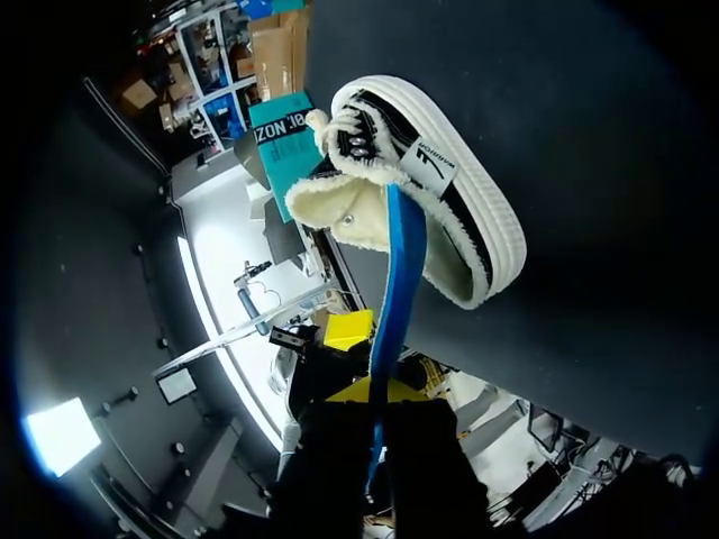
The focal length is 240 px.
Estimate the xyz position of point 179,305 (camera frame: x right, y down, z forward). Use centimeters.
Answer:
(-265.0, 26.5, 238.2)

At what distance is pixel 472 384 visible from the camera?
2035mm

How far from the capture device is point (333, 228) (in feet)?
0.689

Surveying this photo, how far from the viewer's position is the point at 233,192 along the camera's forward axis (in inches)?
110.39

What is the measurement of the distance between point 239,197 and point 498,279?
3.614m

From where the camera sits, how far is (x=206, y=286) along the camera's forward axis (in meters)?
2.652

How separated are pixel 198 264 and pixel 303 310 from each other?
7.129ft

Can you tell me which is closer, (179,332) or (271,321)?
(271,321)

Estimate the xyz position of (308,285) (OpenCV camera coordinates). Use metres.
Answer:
(-0.859, -0.008, 2.981)

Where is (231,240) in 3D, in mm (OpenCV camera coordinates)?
(-1975, -631, 2799)

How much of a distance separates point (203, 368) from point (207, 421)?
836 mm

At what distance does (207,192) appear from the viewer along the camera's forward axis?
266.8 cm

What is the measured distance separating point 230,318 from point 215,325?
260mm

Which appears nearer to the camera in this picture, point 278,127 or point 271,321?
point 278,127

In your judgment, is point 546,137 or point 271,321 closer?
point 546,137

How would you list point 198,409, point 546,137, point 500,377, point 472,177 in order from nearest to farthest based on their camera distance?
point 546,137
point 472,177
point 500,377
point 198,409

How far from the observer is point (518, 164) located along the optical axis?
0.118 meters

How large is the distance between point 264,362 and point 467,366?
10.321 feet

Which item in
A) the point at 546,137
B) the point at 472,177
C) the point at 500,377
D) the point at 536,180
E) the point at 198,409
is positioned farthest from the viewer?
the point at 198,409

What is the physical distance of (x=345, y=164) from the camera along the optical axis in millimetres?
132

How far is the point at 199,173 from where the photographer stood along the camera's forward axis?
2451 mm

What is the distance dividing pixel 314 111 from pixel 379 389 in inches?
9.25

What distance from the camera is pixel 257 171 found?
2005 millimetres
